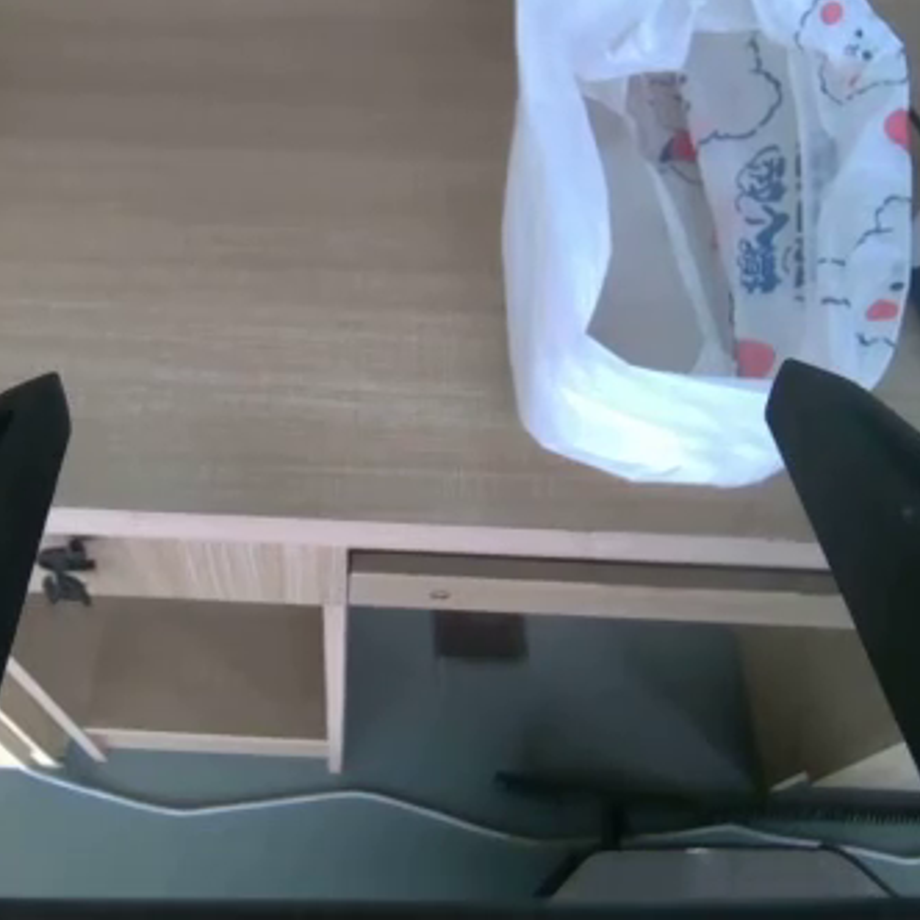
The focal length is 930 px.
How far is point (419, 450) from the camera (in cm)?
47.5
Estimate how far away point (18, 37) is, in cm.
66.1
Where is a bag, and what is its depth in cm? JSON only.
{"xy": [708, 159], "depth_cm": 56.2}
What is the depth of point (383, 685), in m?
1.141
